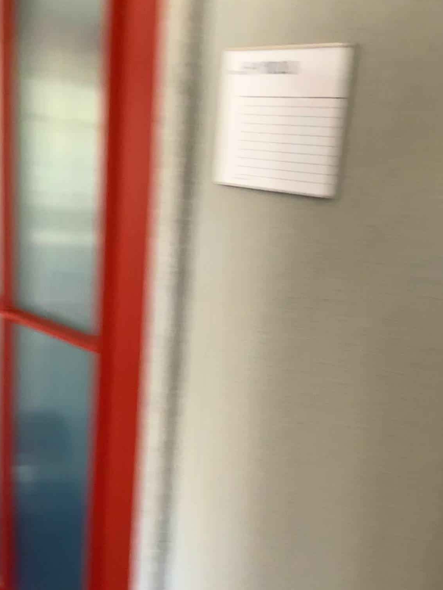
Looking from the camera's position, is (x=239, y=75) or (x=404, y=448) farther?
(x=239, y=75)

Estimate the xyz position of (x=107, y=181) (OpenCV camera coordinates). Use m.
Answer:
(-0.22, -0.22, 1.18)

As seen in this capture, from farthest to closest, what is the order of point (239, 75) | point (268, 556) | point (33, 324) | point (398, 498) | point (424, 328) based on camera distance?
1. point (33, 324)
2. point (268, 556)
3. point (239, 75)
4. point (398, 498)
5. point (424, 328)

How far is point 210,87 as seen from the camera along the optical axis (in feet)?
3.30

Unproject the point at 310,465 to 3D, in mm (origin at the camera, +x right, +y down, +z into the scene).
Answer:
(140, 271, 993)

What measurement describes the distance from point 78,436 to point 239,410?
66 centimetres

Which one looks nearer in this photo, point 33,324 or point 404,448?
point 404,448

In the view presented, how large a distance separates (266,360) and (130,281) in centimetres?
38

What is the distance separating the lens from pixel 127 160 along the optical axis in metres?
1.21

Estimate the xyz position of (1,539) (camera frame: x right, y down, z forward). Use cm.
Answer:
(-65, 72, 184)

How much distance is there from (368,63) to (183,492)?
811 mm

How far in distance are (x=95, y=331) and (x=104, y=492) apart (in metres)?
0.39

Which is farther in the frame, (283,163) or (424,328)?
(283,163)

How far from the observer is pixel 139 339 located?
128cm

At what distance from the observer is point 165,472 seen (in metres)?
1.18

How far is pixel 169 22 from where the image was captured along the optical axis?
1036 mm

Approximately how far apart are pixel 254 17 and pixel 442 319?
530 mm

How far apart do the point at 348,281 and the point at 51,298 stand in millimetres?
907

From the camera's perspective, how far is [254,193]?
3.27ft

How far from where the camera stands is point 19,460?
1.75 metres

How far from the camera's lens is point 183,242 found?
1.08 m

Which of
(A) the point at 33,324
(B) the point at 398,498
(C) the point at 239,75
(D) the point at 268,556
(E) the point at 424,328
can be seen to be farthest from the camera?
(A) the point at 33,324

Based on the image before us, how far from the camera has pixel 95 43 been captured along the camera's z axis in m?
2.16
